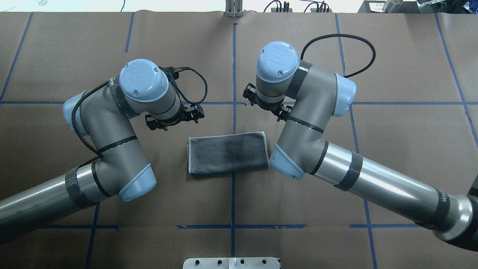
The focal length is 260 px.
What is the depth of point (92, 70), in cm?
93.9
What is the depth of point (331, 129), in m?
0.865
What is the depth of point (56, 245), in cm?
73.3
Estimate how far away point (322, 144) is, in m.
0.499
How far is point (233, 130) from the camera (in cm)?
86.1
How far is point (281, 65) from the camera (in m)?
0.473
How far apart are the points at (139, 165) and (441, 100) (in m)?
0.991
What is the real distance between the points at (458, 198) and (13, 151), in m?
1.170
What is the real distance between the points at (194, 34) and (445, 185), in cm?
98.5
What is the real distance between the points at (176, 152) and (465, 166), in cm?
91.8
